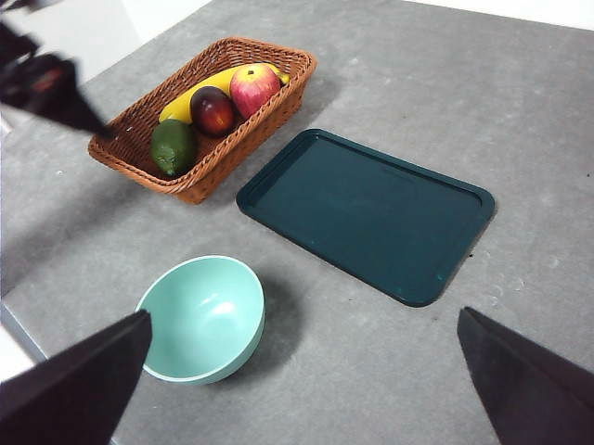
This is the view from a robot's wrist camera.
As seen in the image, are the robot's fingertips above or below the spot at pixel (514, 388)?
above
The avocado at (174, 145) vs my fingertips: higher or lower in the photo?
higher
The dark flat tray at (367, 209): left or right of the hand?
right
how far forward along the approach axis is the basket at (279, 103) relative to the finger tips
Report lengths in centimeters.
44.7
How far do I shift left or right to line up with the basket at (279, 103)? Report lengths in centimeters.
3.1 left
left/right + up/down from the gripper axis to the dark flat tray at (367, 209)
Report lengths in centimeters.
7.1 right; 8.6 down
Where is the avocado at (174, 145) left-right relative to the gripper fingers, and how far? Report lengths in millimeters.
158 left
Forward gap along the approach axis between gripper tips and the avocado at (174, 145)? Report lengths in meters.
0.405
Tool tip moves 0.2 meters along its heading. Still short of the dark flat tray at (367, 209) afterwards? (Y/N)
Y
